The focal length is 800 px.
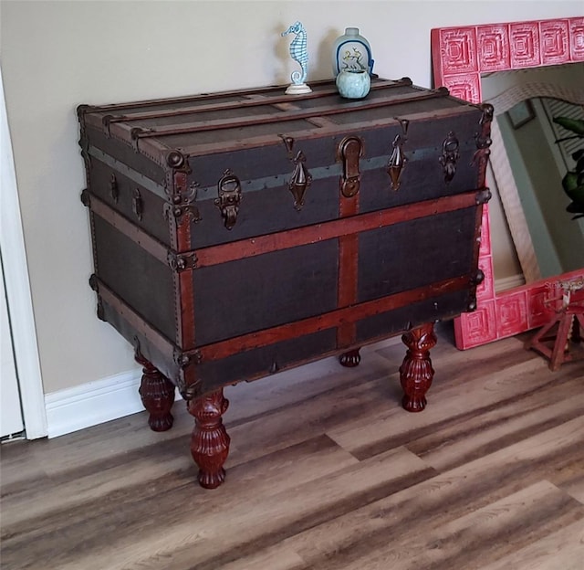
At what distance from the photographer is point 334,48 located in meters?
2.37

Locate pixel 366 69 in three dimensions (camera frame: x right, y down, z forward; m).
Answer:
(0.22, -0.63, 2.35)

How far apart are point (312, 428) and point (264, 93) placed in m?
1.03

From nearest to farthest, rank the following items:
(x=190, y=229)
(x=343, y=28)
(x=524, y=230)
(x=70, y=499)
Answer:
(x=190, y=229)
(x=70, y=499)
(x=343, y=28)
(x=524, y=230)

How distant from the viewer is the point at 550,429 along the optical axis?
248cm

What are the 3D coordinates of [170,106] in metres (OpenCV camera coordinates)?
(-0.34, -0.49, 2.22)

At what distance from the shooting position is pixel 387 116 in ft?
7.02

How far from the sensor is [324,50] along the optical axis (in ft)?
8.38

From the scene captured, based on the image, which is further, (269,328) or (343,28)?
(343,28)

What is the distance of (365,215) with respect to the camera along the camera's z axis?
6.93 feet

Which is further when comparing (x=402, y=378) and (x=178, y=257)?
(x=402, y=378)

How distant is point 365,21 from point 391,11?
0.11 m

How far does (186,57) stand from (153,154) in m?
0.62

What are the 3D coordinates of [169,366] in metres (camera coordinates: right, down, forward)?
(-0.31, 0.21, 2.02)

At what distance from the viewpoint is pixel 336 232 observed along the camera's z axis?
6.82ft

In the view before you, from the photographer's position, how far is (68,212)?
2.30 meters

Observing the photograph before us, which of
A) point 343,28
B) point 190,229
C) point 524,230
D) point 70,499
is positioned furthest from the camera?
point 524,230

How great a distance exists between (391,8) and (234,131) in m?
0.98

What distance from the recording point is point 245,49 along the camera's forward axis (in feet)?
7.90

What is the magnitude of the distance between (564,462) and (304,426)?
77 centimetres

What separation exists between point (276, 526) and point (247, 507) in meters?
0.11

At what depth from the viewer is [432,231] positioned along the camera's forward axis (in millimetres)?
2268

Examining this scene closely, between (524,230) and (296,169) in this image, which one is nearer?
(296,169)
